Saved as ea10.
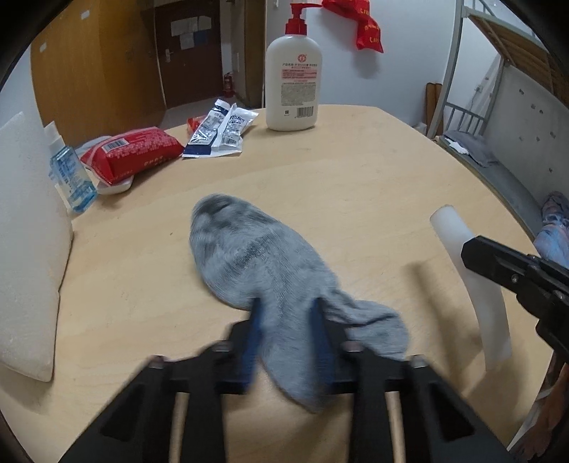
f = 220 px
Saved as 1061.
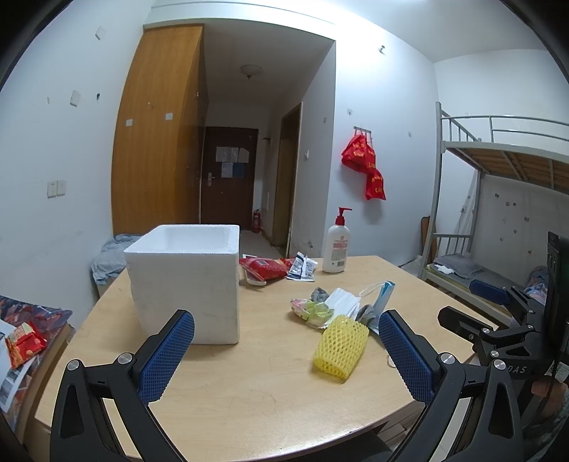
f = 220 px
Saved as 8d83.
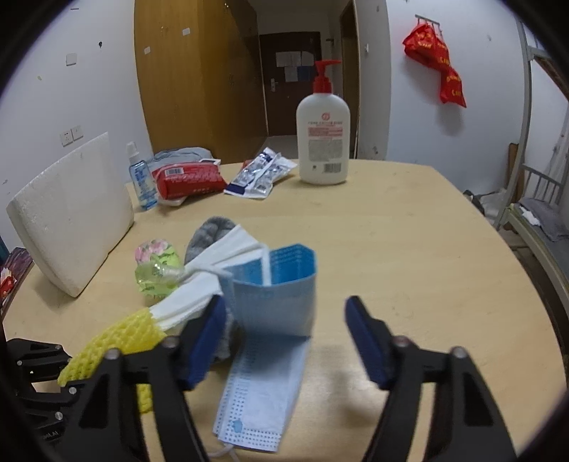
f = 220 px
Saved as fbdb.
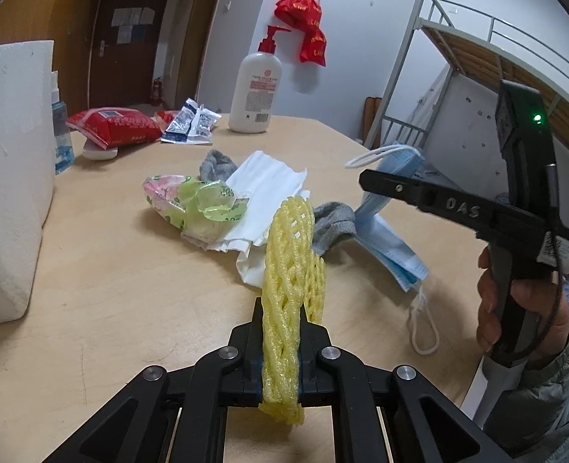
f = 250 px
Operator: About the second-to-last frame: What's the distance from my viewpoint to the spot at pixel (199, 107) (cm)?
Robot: 127.5 centimeters
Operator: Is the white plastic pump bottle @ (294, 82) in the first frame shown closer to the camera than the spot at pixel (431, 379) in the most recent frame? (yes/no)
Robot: no
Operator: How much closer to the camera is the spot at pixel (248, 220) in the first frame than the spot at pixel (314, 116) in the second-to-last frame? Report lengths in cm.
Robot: 11.8 centimeters
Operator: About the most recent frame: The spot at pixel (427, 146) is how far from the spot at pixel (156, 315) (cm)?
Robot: 249.6 centimeters
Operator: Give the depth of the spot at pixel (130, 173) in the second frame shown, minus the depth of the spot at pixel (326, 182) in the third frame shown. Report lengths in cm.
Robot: 101.2 centimeters
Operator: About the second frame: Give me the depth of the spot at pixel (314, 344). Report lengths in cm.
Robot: 34.7 centimeters
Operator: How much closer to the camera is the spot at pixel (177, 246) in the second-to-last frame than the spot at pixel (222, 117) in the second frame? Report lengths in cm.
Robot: 330.8 centimeters
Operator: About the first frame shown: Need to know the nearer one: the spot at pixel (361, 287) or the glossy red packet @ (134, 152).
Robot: the spot at pixel (361, 287)
